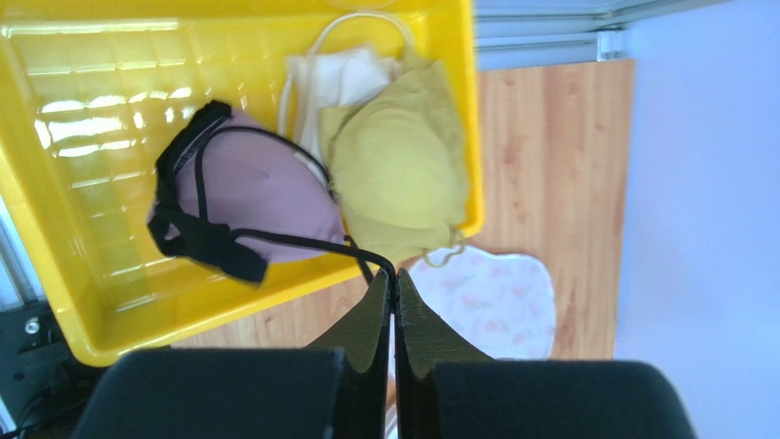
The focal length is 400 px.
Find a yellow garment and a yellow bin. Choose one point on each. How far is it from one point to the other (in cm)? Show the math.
Yellow garment: pixel (393, 139), depth ≈ 34.0 cm
Yellow bin: pixel (114, 64), depth ≈ 29.1 cm
Offset in the image plane ≈ 21.2 cm
Depth offset = 34.0 − 29.1 = 4.9 cm
Total distance = √(offset in the image plane² + depth offset²) = √(21.2² + 4.9²) = 21.8 cm
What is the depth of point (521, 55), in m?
0.511
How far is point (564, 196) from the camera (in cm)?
59.6
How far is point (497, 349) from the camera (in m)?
0.584
